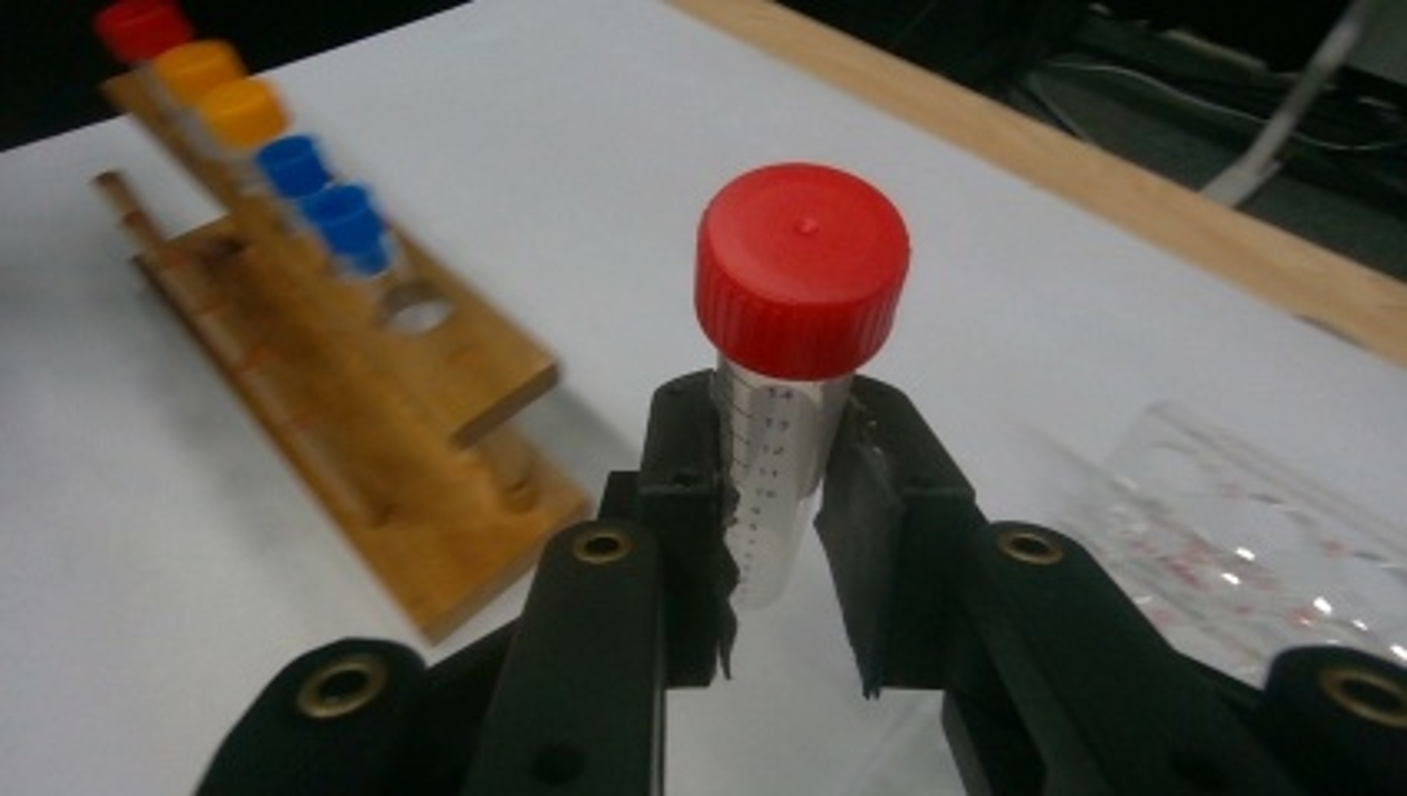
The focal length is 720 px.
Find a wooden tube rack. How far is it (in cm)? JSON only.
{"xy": [443, 522], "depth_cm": 24.1}
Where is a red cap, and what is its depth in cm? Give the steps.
Location: (804, 237)
Opposite edges: (803, 164), (803, 379)
Apparent size = 379 - 164 = 215 px
True size ≈ 1.8 cm
Distance from the camera = focal length × true size / apparent size = 720 × 1.8 / 215 = 6.0 cm
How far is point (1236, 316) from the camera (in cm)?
33.1
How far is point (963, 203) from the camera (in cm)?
38.0
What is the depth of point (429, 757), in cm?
6.0
